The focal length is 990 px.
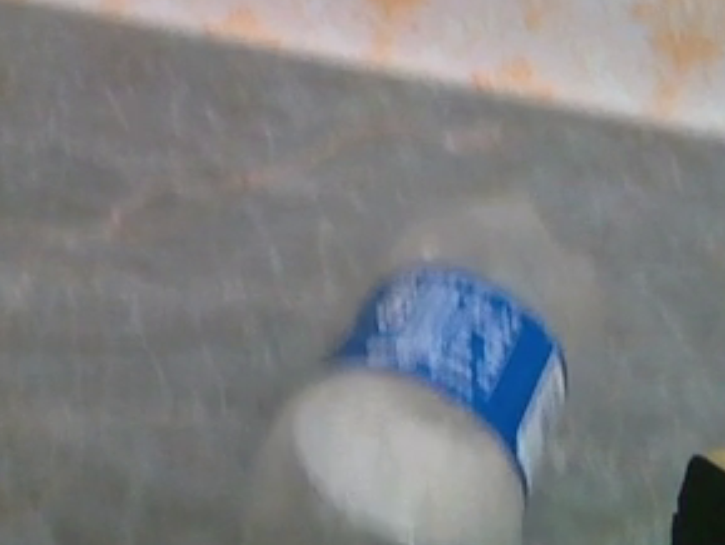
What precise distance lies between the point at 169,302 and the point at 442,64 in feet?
0.821

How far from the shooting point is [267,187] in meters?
0.380

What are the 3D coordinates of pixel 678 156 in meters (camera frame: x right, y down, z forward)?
(0.136, -0.052, 0.460)

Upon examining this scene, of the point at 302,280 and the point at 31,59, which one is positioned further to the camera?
the point at 31,59

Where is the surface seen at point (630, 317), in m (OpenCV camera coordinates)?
(0.089, 0.014, 0.362)

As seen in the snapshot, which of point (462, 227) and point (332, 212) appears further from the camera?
point (332, 212)

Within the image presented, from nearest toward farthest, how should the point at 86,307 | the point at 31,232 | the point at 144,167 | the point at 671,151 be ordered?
the point at 86,307 → the point at 31,232 → the point at 144,167 → the point at 671,151

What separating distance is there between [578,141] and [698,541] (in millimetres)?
368

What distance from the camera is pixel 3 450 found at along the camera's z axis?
259 millimetres

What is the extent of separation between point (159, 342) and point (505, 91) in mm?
259

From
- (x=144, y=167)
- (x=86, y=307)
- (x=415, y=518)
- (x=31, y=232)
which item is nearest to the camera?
(x=415, y=518)

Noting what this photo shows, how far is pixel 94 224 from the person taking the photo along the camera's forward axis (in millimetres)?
340

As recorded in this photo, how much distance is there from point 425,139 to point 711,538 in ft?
1.121

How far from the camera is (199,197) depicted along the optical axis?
365mm

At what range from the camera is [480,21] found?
19.64 inches

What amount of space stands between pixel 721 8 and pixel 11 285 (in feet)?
1.172

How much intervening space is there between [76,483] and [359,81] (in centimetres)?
26.0

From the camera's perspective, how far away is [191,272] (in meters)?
0.332

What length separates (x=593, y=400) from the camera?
1.066 feet

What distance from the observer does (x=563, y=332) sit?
26.5 centimetres

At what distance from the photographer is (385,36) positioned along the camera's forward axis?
50.6 centimetres

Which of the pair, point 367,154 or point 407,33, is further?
point 407,33

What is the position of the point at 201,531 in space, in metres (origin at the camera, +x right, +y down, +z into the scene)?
(-0.041, 0.065, 0.255)
